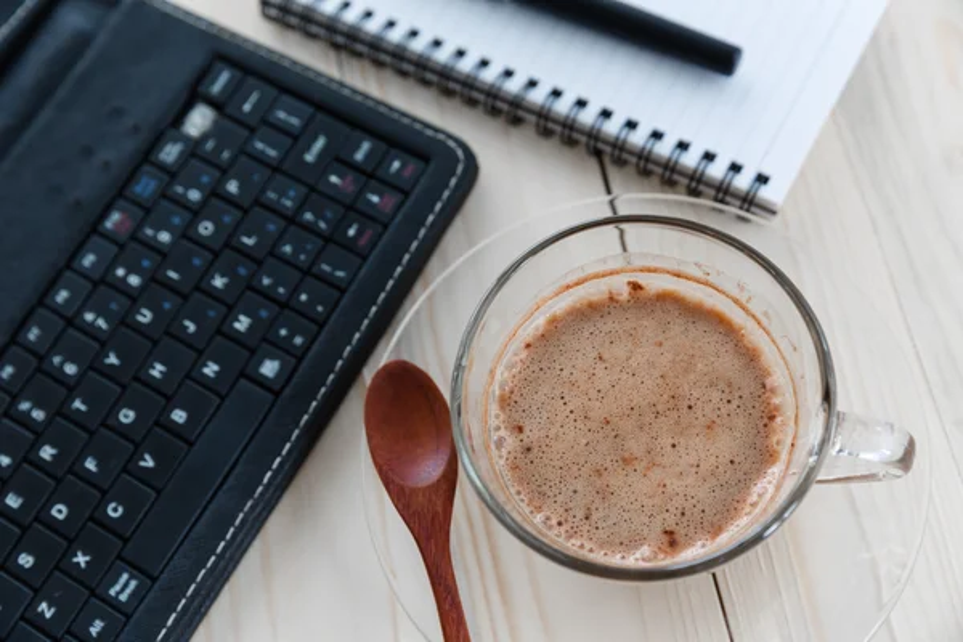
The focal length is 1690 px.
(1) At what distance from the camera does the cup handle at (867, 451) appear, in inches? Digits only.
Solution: 15.8
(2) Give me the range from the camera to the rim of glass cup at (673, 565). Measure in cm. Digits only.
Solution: 37.3
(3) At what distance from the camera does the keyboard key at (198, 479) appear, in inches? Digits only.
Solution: 16.6
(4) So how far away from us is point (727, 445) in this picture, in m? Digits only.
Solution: 0.415
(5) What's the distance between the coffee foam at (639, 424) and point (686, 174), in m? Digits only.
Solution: 0.076
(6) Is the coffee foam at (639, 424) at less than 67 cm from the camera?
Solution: yep
